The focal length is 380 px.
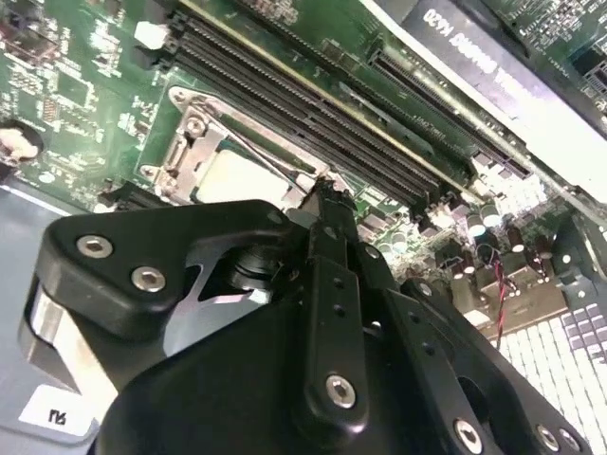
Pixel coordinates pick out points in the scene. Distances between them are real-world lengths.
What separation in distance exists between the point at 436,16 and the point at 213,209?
6.7 cm

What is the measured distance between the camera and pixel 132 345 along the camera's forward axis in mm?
69

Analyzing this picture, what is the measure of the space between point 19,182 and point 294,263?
21.1 centimetres

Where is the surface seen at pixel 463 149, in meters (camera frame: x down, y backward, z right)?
(-0.035, -0.171, 0.074)

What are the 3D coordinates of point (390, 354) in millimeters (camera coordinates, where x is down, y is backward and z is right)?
(29, -84, 20)

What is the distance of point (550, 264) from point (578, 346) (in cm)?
4.5

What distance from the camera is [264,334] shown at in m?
0.075

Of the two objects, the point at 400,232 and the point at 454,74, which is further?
the point at 400,232

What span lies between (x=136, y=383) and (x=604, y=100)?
0.585ft

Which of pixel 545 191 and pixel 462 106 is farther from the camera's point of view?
pixel 545 191

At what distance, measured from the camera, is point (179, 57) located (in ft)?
0.502

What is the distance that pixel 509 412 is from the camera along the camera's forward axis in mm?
80

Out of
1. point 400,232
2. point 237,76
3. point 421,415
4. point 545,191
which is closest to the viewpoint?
point 421,415

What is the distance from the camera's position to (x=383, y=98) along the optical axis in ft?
0.519

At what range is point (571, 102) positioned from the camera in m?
0.081

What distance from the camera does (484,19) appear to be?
0.073 meters

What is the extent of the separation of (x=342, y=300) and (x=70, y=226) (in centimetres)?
5.8

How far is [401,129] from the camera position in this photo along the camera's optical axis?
0.484ft

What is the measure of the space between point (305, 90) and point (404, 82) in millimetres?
40

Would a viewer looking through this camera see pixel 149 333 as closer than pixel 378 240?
Yes

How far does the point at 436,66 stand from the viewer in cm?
7.9

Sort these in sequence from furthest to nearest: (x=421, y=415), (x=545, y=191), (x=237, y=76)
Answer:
(x=545, y=191) > (x=237, y=76) > (x=421, y=415)

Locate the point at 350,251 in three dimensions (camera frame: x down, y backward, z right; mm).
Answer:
(9, -129, 17)
